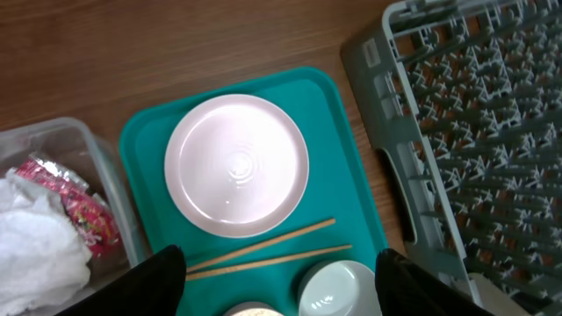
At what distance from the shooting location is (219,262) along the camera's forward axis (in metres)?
0.380

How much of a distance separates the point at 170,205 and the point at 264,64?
0.234m

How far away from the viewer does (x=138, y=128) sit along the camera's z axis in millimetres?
364

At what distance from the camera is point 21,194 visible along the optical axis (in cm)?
31.2

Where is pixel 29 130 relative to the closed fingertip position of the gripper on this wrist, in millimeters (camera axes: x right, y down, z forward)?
(-229, -60, 162)

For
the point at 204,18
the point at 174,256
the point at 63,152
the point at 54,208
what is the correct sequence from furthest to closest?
the point at 204,18, the point at 63,152, the point at 54,208, the point at 174,256

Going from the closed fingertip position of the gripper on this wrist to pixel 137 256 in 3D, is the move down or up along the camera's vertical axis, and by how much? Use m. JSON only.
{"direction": "down", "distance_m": 0.062}

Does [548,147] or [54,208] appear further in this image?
[548,147]

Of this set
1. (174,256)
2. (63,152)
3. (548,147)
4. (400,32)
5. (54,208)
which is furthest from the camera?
(548,147)

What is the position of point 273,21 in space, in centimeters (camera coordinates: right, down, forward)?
(-1.2, -20.1, 41.5)

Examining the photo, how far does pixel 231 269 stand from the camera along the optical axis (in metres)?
0.381

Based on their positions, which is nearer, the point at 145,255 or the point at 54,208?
the point at 54,208

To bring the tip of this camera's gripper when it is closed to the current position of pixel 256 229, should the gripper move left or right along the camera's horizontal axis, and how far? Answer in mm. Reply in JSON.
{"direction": "left", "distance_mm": 32}

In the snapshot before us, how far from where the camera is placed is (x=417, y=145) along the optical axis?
0.379 m

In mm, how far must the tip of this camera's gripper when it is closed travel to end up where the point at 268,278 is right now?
326

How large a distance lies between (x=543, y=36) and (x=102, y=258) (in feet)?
2.513

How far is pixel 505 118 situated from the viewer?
1.564 feet

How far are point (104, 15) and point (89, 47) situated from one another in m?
0.047

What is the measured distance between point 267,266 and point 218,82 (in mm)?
262

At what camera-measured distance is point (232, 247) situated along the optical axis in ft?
1.263

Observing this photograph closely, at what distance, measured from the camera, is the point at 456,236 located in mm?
348

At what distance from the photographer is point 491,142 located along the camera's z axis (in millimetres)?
470

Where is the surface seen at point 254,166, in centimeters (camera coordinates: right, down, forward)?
(-3.8, 1.0, 39.4)

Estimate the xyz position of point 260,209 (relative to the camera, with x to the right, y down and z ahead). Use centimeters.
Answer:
(-2.9, 6.9, 39.2)

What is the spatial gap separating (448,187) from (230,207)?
0.345 meters

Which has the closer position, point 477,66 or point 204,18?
point 204,18

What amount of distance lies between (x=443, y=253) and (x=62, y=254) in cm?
46.7
